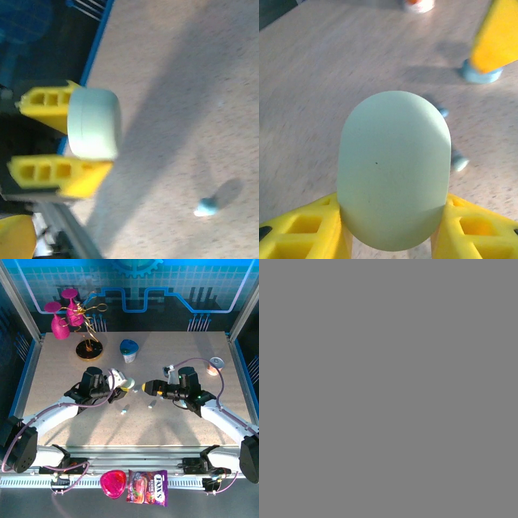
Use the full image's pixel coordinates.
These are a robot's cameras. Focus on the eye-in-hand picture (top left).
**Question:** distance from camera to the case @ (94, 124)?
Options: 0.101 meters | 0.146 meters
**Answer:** 0.146 meters

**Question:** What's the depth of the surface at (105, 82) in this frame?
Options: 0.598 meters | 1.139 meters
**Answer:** 0.598 meters

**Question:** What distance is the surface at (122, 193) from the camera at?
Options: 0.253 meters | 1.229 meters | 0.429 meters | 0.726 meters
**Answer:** 0.429 meters

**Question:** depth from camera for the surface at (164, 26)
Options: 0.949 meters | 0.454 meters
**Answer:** 0.454 meters

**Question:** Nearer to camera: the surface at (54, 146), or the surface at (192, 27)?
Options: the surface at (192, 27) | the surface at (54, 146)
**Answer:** the surface at (54, 146)

